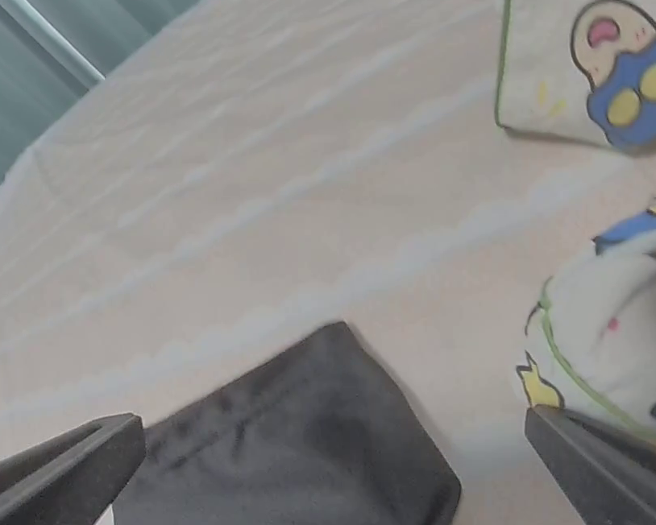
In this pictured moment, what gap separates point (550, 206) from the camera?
140 millimetres

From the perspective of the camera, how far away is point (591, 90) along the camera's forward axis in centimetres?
11.4

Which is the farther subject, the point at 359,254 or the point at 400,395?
the point at 359,254

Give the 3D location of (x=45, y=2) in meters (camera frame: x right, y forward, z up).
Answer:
(-0.901, 1.000, 0.795)

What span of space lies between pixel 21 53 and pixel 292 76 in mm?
1407

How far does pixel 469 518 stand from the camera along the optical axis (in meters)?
0.109

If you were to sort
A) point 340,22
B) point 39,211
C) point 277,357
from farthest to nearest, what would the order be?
1. point 39,211
2. point 340,22
3. point 277,357

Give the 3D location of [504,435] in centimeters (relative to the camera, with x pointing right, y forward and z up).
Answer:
(5.2, 11.5, -5.2)

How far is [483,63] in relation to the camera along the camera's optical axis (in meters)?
0.199

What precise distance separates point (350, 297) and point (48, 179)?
0.685 meters

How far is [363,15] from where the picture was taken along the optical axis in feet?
1.008

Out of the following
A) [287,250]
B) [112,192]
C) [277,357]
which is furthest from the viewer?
[112,192]

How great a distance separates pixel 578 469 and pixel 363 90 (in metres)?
0.232

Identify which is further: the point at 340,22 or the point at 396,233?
the point at 340,22

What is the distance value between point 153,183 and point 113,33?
115.5 centimetres

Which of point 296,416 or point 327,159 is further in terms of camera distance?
point 327,159

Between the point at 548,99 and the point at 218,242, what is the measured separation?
18.9 centimetres

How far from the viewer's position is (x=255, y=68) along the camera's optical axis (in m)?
0.364

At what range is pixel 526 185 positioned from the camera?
0.151m

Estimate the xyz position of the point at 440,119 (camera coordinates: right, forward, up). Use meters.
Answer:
(0.057, 0.197, 0.071)

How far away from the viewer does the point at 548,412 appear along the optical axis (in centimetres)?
8.8

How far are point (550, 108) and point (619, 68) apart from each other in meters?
0.028

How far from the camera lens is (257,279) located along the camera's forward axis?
0.209m
